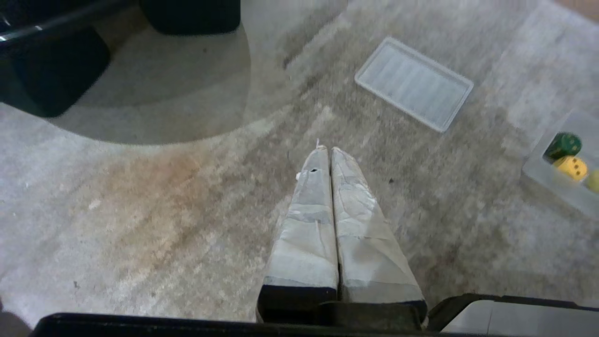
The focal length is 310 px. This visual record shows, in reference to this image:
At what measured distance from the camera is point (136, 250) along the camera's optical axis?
65.6 centimetres

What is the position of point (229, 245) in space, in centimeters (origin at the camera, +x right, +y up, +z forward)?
(-15.0, -15.5, 65.9)

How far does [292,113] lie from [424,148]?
0.337 m

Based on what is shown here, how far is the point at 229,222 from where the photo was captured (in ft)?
2.218

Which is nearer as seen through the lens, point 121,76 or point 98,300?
point 98,300

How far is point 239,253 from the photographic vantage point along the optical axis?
25.72 inches

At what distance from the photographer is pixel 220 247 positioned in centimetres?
65.8

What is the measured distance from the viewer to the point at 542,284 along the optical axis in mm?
636

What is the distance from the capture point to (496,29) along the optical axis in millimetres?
870

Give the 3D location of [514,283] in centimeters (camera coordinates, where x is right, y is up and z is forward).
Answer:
(45.5, -23.0, 63.6)

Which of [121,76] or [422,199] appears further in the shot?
[121,76]

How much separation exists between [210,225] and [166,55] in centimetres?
49.8

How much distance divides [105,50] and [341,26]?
64.7cm

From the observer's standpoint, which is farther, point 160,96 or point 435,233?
point 160,96

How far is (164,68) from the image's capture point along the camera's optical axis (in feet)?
2.683

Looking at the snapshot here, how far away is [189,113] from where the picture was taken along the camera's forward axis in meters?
0.771

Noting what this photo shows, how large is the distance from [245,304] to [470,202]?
54.7 cm

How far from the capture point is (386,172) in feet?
2.352

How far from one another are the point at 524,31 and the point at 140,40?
3.617 feet

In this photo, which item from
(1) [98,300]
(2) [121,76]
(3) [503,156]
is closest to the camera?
(1) [98,300]

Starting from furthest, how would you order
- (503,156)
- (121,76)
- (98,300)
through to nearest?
(121,76)
(503,156)
(98,300)

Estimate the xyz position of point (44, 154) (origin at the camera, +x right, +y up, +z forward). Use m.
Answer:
(-0.618, 0.049, 0.734)

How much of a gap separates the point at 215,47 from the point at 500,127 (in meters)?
0.779
